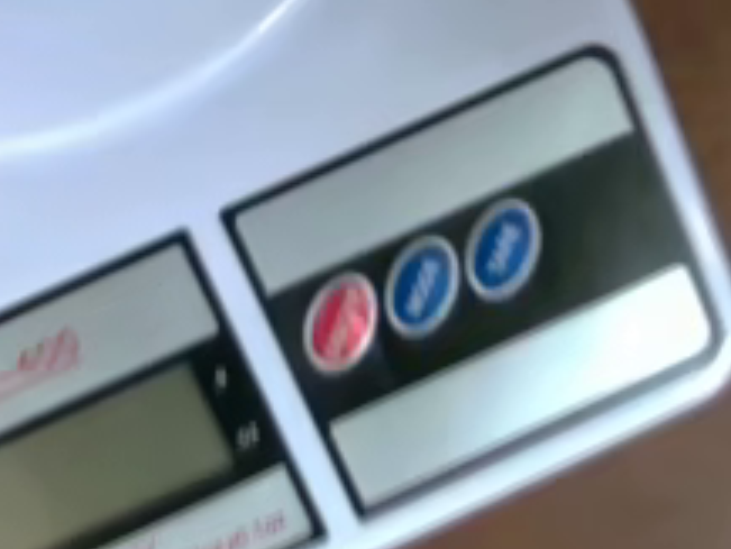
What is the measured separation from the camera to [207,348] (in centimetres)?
17.4

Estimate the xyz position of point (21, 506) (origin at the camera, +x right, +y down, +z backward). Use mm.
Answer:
(-55, 37, -171)

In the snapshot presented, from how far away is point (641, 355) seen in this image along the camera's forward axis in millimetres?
183

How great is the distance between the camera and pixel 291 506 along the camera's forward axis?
17.7cm

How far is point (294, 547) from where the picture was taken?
0.178 metres

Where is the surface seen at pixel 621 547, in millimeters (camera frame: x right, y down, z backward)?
(46, 50, -198)

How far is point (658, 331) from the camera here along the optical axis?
0.601 feet

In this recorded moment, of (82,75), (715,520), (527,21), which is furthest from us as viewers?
(715,520)

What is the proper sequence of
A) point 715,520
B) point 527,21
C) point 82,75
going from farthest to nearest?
point 715,520 > point 527,21 > point 82,75

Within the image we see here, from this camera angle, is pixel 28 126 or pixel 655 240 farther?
pixel 655 240

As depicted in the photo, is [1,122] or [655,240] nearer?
[1,122]

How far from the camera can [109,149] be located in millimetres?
169

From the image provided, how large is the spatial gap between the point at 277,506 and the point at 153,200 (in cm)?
5.3

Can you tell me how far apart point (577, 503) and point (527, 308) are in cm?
4.2

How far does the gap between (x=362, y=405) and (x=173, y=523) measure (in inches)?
1.42

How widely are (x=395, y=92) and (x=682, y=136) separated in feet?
0.194

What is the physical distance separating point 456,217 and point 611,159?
2.7 centimetres

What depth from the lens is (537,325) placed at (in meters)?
0.181

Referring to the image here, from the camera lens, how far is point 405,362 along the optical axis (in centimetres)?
17.8

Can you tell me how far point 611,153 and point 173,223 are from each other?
0.234 ft

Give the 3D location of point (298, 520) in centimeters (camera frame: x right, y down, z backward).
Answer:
(-1.1, 4.0, -17.8)

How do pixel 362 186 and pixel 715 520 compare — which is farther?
pixel 715 520

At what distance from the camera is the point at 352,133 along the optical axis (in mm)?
174
